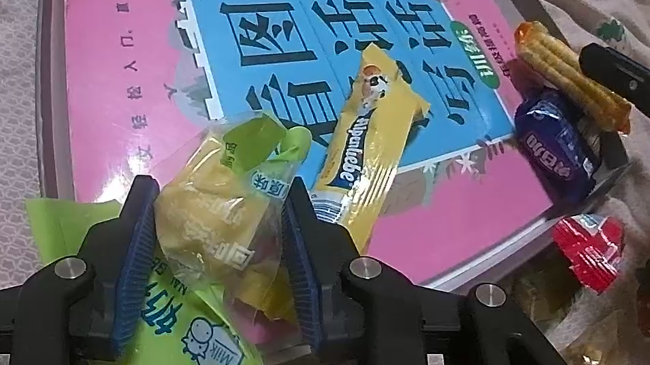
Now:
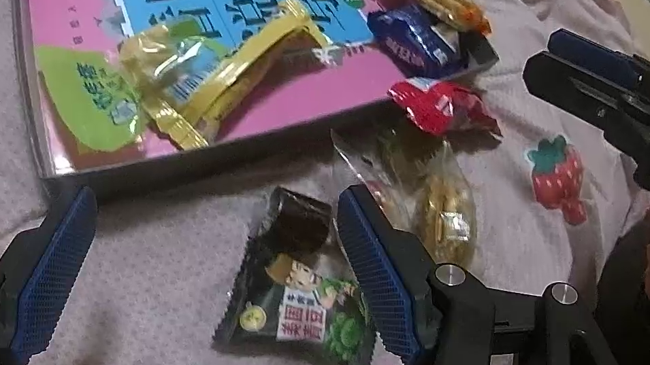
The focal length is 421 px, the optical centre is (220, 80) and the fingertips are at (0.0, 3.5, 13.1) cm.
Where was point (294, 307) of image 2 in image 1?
out of view
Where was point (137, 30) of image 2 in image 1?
[230, 114]
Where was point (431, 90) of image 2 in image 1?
[598, 233]
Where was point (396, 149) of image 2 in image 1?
[540, 296]
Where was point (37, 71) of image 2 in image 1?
[71, 169]
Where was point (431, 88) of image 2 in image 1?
[599, 231]
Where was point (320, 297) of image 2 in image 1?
out of view
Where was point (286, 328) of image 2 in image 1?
out of view
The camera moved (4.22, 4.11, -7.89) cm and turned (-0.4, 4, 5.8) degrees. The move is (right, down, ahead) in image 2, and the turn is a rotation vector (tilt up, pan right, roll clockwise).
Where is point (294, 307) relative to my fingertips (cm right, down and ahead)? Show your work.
Same point in image 1: out of view, so can't triangulate
Depth by eye ~ 15.5 cm
Right of the camera ~ 3.0 cm
Down from the camera ~ 9.4 cm
Offset = (right, down, depth) - fingertips = (3.0, 9.4, 15.5) - (0.0, 3.5, 13.1) = (3.0, 5.9, 2.4) cm
Would the fingertips close on that exact spot? no
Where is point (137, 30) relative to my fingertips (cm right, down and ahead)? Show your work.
Same point in image 1: (230, 114)
Lens distortion: small
With the camera's turn undone = (230, 114) rotated by (0.4, -4, -5.8) degrees = (204, 111)
Parallax in y = 111 - 30 = 81 px
Pixels from centre = 111 - 80 = 31 px
Depth = (focal length * move down - pixels from centre * move ahead) / parallax = (421 * 4.11 - 31 * (-7.89)) / 81 = (1730.31 - (-244.59)) / 81 = 1974.9 / 81 = 24.4 cm
Right of the camera = (x - centre x) * depth / focal length = (137 - 220) * 24.4 / 421 = -4.8 cm
Down from the camera = (y - centre y) * depth / focal length = (30 - 80) * 24.4 / 421 = -2.9 cm
Offset = (right, down, depth) - fingertips = (-4.8, -2.9, 24.4) - (0.0, 3.5, 13.1) = (-4.8, -6.4, 11.3) cm
Would the fingertips close on that exact spot? no
